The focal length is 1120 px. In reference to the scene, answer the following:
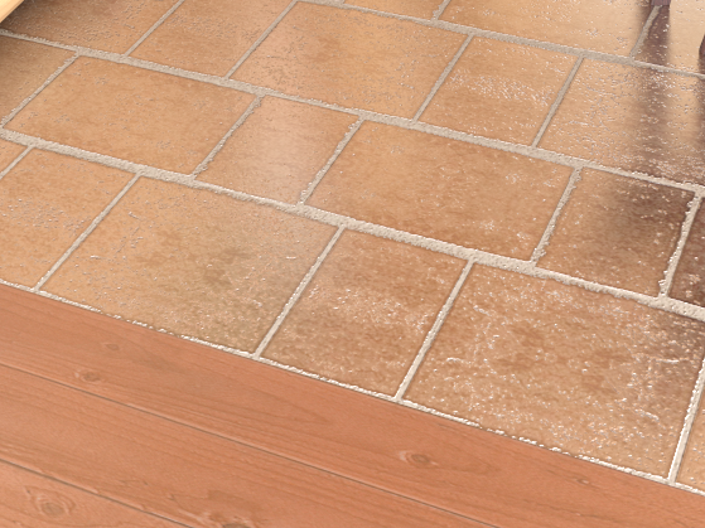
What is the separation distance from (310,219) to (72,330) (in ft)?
1.84

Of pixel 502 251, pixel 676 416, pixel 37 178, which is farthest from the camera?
pixel 37 178

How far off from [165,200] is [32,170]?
0.35 m

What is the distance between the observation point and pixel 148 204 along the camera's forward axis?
2546mm

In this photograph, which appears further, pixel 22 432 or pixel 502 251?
pixel 502 251

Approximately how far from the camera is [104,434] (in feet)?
6.80

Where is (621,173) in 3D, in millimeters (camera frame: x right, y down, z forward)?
(611, -206, 2528)

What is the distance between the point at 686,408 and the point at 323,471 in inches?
26.7

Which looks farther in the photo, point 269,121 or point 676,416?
point 269,121

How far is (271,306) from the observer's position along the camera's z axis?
7.50ft

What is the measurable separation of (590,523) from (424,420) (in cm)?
36

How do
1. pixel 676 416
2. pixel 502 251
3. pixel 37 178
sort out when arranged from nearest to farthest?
pixel 676 416 < pixel 502 251 < pixel 37 178

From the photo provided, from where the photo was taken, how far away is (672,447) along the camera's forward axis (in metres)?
1.96

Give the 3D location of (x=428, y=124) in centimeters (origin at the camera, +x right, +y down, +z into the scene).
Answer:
(18, -34, 271)

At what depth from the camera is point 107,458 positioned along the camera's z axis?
2.03 m

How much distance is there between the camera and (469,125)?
2694 millimetres

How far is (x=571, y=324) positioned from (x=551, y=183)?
1.44 ft

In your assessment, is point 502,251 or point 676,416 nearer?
point 676,416

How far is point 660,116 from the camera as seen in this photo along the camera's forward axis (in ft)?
8.78

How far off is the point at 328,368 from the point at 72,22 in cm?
149

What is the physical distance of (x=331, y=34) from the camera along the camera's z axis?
9.90 ft

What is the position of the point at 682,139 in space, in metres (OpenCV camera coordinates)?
(0.78, -0.29, 2.61)

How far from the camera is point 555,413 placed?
2037 millimetres
